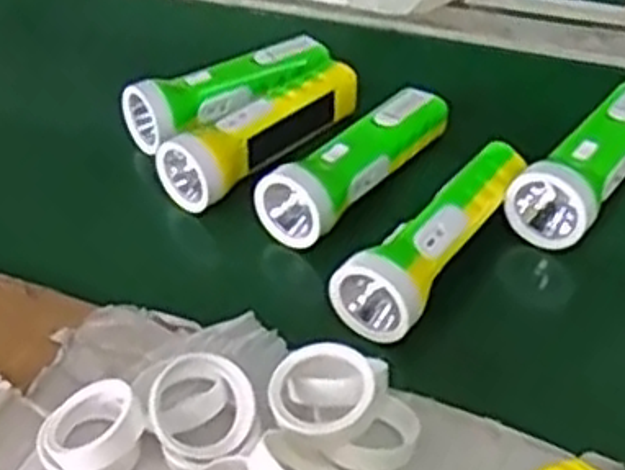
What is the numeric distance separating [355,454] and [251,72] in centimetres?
32.1

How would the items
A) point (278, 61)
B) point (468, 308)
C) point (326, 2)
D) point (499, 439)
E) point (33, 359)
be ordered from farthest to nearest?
1. point (326, 2)
2. point (278, 61)
3. point (468, 308)
4. point (33, 359)
5. point (499, 439)

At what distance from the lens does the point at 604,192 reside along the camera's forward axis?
588mm

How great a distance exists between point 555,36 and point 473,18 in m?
0.062

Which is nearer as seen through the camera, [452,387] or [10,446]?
[10,446]

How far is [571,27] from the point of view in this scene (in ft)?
2.460

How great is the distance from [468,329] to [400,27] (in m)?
0.276

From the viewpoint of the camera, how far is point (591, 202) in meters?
0.582

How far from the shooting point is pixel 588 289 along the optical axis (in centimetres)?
62.6

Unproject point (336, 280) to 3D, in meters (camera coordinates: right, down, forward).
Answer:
(0.013, 0.026, 0.542)

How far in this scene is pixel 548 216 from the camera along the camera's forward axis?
58.6cm

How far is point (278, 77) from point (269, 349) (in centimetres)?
23.6

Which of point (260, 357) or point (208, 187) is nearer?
point (260, 357)

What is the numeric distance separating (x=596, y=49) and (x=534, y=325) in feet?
0.765

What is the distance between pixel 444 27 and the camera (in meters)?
0.756

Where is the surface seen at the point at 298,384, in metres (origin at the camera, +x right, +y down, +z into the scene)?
(-0.007, 0.075, 0.486)

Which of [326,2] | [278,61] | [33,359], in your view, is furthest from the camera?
[326,2]

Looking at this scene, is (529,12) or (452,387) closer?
(452,387)

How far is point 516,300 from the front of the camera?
2.032ft

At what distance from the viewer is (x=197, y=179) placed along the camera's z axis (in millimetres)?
631

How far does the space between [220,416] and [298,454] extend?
0.051 m

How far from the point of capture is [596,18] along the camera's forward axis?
0.758m

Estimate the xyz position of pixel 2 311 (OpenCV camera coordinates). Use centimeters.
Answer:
(-18.4, 4.5, 56.2)
